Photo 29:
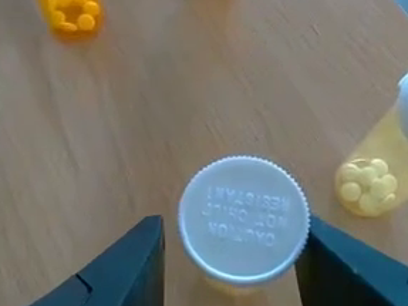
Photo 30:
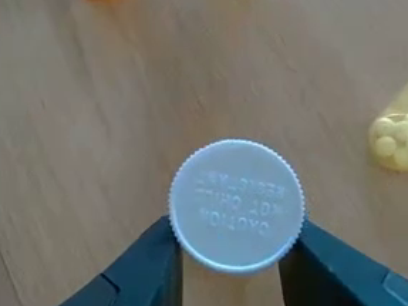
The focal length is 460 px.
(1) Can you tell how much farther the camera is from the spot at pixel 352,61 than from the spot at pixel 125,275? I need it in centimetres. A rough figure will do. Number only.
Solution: 10
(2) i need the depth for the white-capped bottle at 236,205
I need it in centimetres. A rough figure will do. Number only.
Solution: 9
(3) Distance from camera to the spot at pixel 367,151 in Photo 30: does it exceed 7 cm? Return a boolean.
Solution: True
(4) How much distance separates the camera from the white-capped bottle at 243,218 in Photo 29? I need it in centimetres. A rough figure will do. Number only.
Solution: 9
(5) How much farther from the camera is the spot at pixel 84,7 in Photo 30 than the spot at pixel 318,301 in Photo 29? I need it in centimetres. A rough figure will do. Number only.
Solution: 8
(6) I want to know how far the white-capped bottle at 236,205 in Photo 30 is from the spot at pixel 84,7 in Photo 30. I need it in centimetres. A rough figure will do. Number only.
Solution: 12
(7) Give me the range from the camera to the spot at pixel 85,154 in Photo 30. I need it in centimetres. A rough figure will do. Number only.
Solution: 16
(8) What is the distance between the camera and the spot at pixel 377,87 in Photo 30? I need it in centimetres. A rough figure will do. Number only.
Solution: 17
